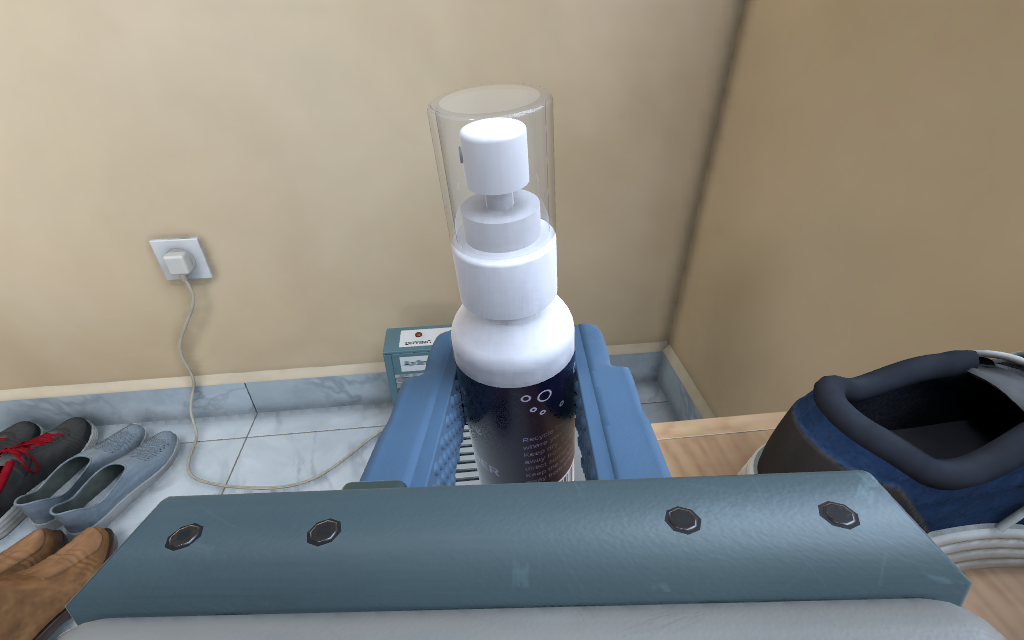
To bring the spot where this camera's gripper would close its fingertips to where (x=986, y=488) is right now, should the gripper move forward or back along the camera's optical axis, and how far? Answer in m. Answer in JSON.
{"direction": "forward", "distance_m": 0.065}

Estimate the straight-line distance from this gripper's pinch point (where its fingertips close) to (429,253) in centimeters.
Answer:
83.2

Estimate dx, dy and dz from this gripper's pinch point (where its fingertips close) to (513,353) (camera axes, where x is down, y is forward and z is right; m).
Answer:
(-0.003, -0.048, -0.002)

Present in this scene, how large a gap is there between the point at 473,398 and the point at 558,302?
34 mm

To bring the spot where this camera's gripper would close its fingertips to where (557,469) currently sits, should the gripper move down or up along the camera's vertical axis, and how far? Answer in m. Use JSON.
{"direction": "down", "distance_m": 0.034}

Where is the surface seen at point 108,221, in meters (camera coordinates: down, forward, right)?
(-0.175, 0.859, -0.716)

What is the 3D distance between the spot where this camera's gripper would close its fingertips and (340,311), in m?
0.928

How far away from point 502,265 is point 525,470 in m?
0.068

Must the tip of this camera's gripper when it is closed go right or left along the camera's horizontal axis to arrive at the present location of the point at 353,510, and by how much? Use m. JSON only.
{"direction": "left", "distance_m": 0.026}

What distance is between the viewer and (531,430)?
0.430 ft

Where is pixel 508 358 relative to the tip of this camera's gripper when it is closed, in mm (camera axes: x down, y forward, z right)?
(-2, -48, -3)

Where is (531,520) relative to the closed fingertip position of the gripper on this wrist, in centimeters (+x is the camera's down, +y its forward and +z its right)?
(1.7, -9.5, 0.0)

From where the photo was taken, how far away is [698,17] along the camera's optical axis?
30.91 inches

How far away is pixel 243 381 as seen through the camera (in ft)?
3.531

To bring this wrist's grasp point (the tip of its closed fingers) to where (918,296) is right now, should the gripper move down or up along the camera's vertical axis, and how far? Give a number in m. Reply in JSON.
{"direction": "up", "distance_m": 0.036}

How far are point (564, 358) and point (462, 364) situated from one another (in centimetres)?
2.6

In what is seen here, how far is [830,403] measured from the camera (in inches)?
9.12

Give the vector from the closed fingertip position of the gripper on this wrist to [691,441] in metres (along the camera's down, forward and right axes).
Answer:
(0.073, 0.173, 0.122)

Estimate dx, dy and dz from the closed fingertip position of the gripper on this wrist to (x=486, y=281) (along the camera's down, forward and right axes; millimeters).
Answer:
(-20, -57, -8)

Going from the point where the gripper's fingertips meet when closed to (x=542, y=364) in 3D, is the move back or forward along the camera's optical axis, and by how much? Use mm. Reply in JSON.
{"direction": "back", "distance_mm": 46}
